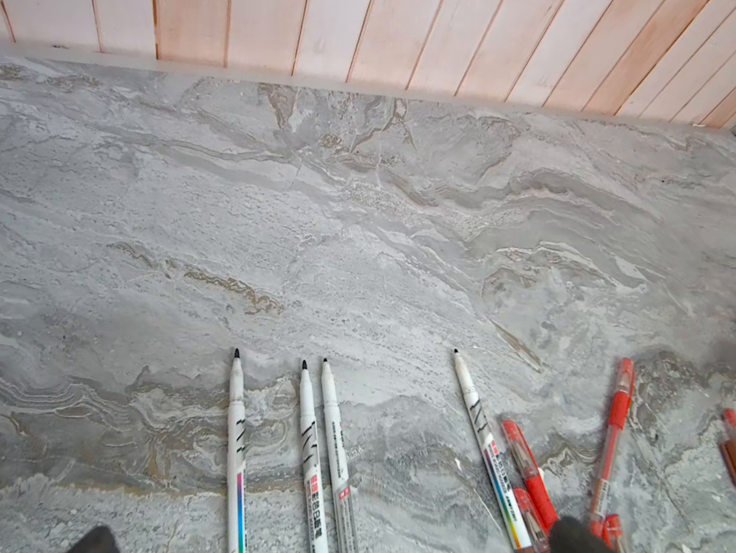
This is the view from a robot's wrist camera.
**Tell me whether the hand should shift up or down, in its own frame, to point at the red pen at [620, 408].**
In the gripper's frame, the vertical direction toward the red pen at [620, 408] is down.

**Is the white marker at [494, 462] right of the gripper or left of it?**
Right, no doubt.

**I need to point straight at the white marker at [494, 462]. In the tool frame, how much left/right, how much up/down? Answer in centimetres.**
Move the gripper 10.5 centimetres to the right and 13.5 centimetres down.

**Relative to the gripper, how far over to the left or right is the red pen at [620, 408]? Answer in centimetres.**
From here, 22.0 centimetres to the right.

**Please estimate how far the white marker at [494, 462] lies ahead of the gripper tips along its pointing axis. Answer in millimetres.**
It's 146 millimetres.

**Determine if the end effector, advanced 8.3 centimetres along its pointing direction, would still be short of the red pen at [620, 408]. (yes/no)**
Yes

